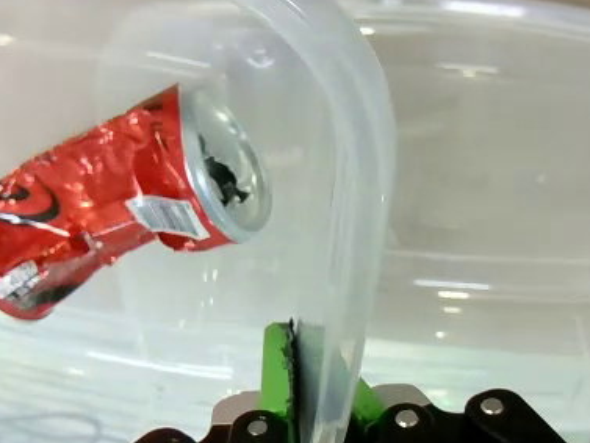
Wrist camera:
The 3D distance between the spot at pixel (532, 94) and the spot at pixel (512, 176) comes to 5 cm.
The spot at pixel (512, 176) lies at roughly 32 cm from the camera.
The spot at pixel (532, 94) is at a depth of 30 cm.
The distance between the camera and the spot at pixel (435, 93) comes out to 31 cm.
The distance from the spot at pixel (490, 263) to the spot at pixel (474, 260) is 1 cm.
